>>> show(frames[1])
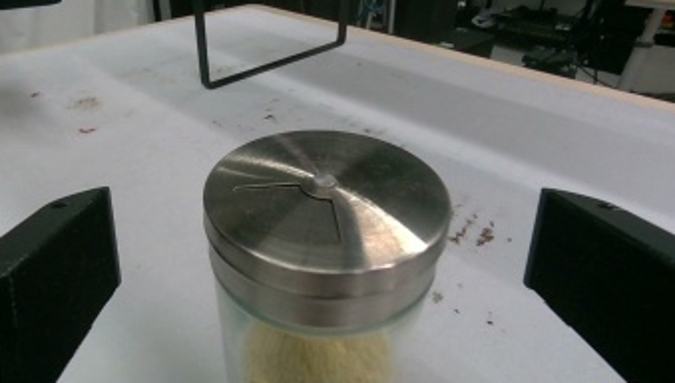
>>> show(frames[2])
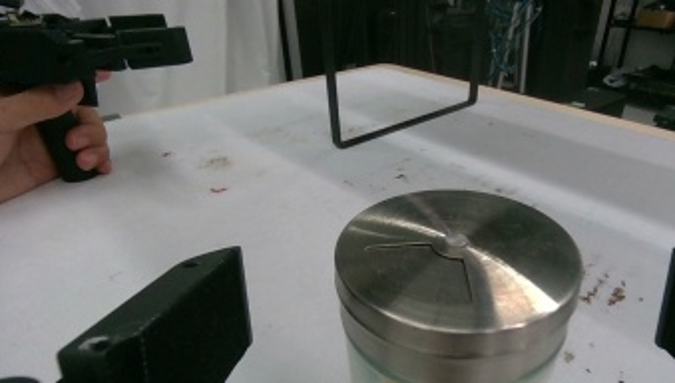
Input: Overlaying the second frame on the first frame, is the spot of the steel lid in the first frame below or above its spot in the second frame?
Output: above
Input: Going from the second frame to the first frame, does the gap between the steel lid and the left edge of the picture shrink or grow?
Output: shrink
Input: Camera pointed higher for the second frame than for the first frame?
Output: yes
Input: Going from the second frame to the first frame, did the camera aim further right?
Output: yes
